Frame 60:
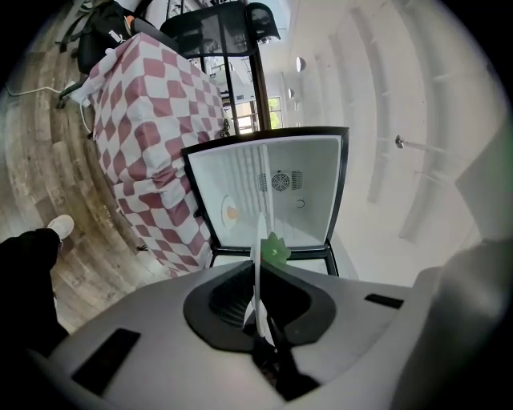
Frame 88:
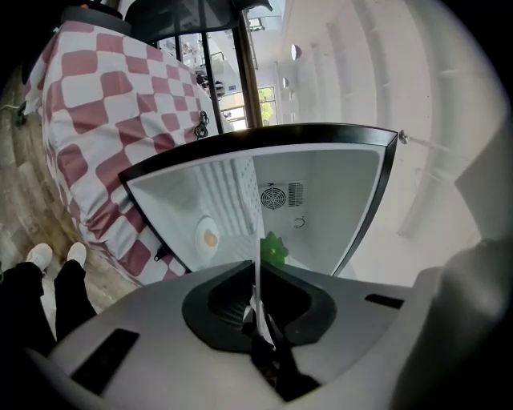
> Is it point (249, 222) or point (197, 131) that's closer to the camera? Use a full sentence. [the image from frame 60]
From the camera's viewpoint, the closer of point (249, 222) and point (197, 131) is point (197, 131).
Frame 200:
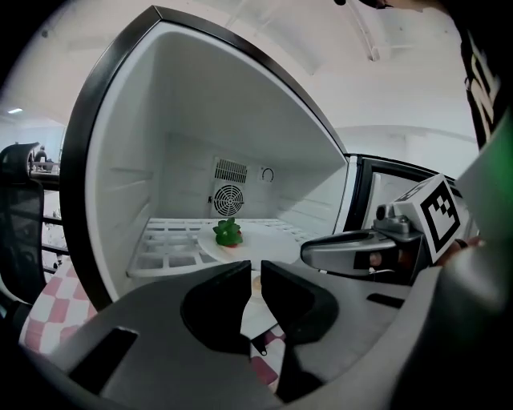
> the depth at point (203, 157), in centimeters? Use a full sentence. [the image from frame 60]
The estimated depth of point (203, 157) from the camera is 35.2 cm.
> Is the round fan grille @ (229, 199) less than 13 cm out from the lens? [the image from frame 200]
no
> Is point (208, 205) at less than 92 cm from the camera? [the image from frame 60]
yes
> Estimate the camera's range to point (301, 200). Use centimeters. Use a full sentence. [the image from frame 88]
The depth at point (301, 200) is 38.3 cm.
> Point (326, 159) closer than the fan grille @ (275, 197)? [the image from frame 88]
yes
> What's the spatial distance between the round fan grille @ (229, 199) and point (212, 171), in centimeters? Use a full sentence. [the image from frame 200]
Going straight from the round fan grille @ (229, 199) to point (212, 171) covers 7.7 cm.
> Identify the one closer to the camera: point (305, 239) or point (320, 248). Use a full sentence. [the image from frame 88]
Depth-wise, of point (305, 239) and point (320, 248), the nearer is point (320, 248).
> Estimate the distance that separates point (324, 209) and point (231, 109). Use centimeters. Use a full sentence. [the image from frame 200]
distance from point (324, 209) to point (231, 109) is roughly 28.6 cm
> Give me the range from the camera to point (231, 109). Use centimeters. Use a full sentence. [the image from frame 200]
Point (231, 109) is at a depth of 12.6 cm.
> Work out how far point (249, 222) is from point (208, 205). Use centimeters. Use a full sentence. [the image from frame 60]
The segment joining point (249, 222) and point (208, 205) has a length of 24.5 cm.
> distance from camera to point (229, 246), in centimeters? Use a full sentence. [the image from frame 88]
Looking through the camera, point (229, 246) is about 46.6 cm away.
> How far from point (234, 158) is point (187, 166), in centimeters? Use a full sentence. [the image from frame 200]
Measured point to point, point (187, 166) and point (234, 158) are 11.6 cm apart.
